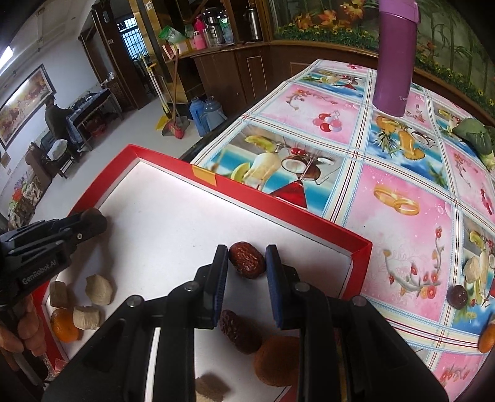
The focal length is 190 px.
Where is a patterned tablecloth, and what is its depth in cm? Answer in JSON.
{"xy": [402, 173], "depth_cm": 15.2}
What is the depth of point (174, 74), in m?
1.412
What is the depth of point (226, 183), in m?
0.142
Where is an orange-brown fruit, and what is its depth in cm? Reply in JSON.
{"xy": [277, 360], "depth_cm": 6.9}
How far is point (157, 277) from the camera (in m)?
0.128
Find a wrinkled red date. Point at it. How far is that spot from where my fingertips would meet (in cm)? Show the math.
Where the fingertips would meet: pixel (246, 256), depth: about 12.9 cm
Wrinkled red date: pixel (247, 260), depth: about 11.5 cm
Ahead = object depth - fingertip depth = 11.5 - 12.9 = -1.4 cm
Right of the fingertips: about 0.1 cm
Down from the fingertips: about -0.2 cm
Total distance = sqrt(ahead^2 + right^2 + down^2) = sqrt((-1.4)^2 + 0.1^2 + (-0.2)^2) = 1.4 cm
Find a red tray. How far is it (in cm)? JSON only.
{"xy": [360, 247], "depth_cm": 10.5}
